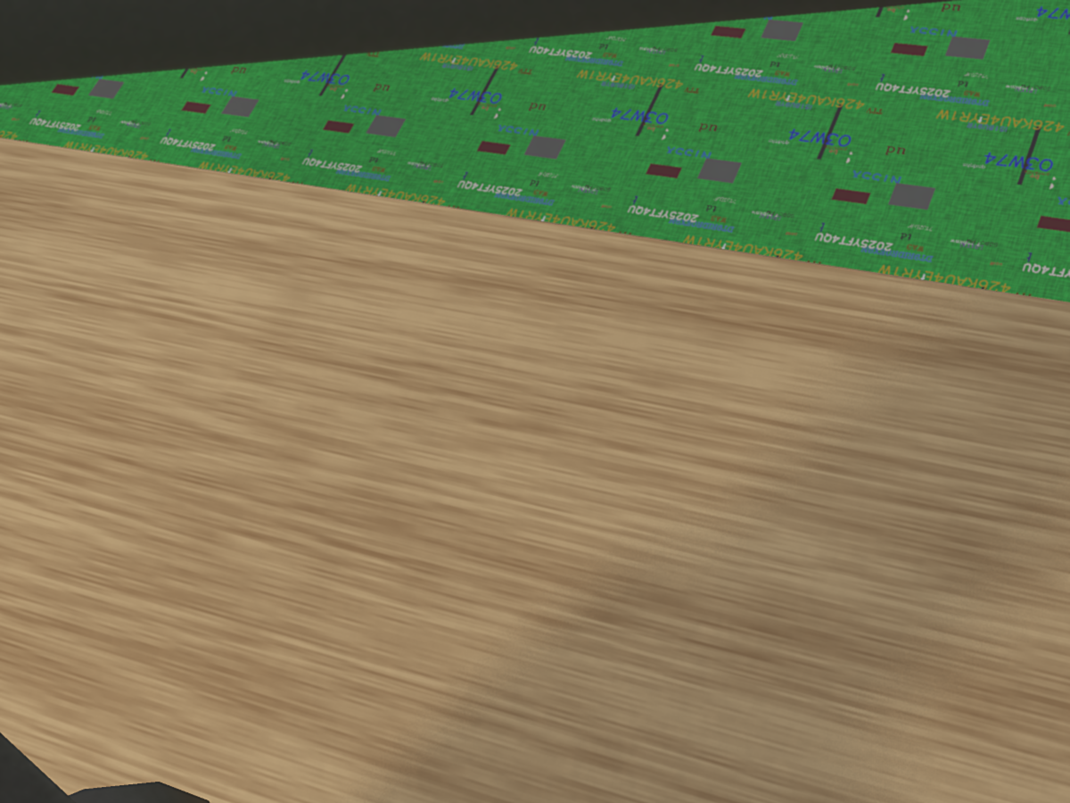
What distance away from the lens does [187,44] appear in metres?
0.181

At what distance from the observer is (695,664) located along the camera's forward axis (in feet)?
1.847

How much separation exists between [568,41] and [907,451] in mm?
1425

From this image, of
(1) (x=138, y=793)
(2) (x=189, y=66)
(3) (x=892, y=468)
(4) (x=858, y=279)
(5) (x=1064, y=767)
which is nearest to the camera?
(2) (x=189, y=66)

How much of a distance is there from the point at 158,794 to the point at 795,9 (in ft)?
1.030

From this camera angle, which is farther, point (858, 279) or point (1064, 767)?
point (858, 279)

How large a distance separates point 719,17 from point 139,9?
0.233 feet

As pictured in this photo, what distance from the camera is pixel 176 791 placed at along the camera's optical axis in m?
0.462

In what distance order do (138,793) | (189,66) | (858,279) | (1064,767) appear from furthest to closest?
1. (858,279)
2. (1064,767)
3. (138,793)
4. (189,66)

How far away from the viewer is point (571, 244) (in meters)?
0.680

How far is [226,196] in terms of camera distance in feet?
2.456

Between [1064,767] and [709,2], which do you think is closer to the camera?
[709,2]

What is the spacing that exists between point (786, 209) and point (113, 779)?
1235mm

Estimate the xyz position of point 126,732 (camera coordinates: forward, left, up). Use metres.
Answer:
(0.607, 0.143, -0.115)

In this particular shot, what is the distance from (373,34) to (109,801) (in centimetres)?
30.4

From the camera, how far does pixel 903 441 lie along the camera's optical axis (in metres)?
0.589

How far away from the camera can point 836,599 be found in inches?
22.15

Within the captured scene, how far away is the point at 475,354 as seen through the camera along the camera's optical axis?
661 millimetres

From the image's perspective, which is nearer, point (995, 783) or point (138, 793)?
point (138, 793)

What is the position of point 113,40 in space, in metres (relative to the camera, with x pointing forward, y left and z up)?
(0.176, 0.043, 0.036)

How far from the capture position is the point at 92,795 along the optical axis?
441mm

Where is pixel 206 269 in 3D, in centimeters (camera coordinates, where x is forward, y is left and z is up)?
(72.7, 13.7, 5.5)

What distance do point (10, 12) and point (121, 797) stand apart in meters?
0.317
